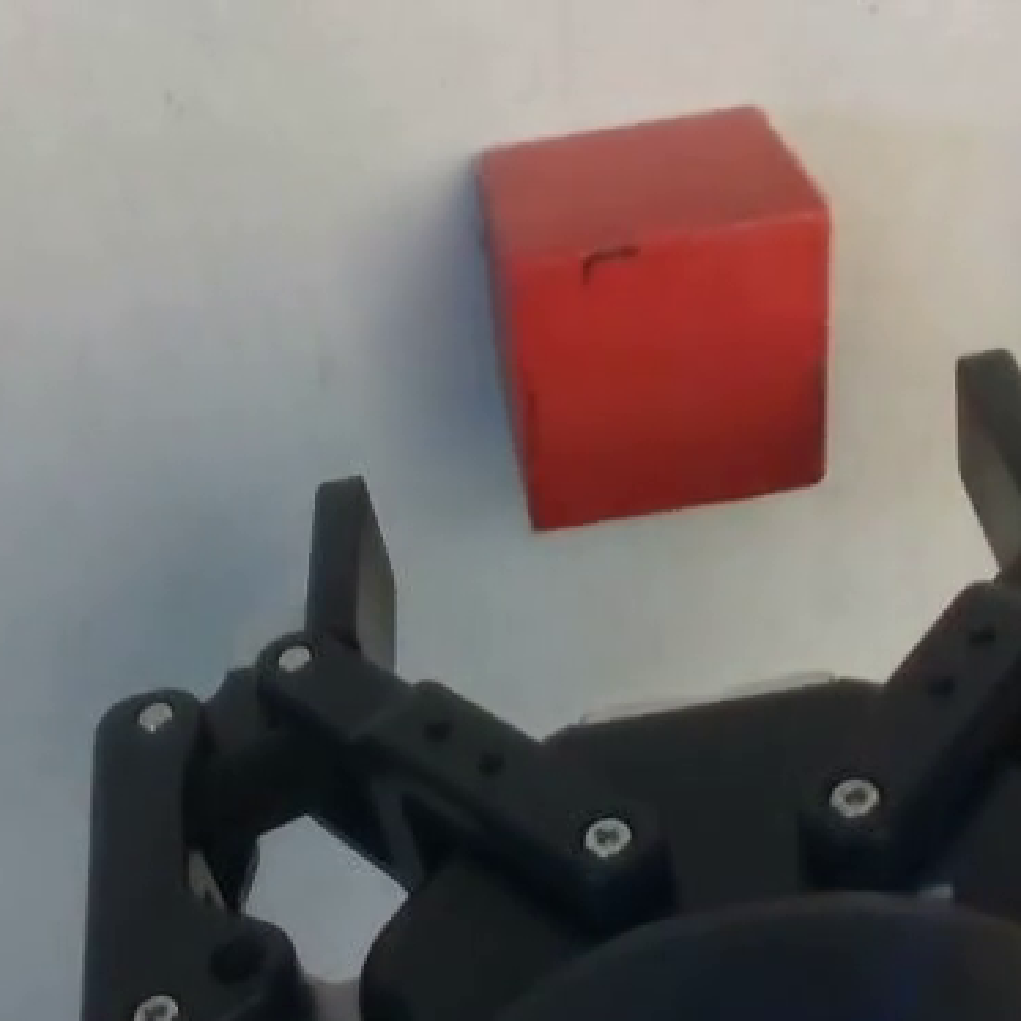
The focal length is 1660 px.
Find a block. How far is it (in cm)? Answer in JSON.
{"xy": [655, 247], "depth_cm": 24.5}
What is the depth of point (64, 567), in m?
0.33
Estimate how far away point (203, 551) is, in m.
0.33
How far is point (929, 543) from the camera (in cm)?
34.6
